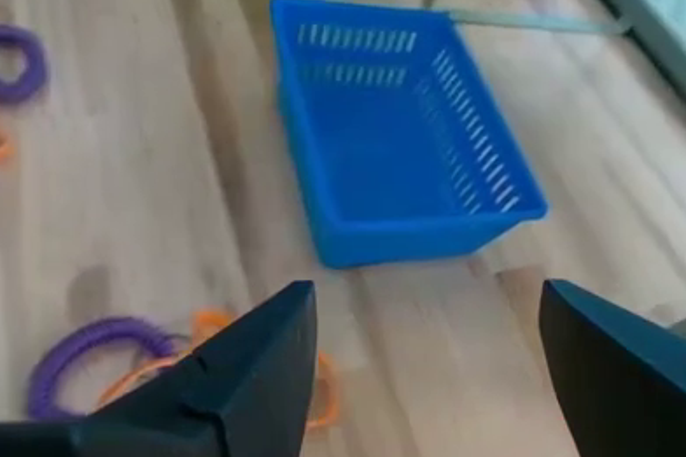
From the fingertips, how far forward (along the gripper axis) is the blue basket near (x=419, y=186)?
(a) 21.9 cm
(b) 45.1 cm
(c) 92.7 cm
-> a
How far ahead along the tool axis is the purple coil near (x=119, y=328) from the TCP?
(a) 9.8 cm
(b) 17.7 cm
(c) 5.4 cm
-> a
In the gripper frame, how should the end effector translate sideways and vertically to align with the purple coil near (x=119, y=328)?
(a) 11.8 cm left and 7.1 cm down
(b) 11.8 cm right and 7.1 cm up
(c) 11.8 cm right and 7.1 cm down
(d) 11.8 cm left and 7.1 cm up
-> a
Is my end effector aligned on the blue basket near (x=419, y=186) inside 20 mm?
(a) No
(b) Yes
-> a
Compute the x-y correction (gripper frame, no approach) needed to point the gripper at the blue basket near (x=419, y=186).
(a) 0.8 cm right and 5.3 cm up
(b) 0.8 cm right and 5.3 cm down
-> b
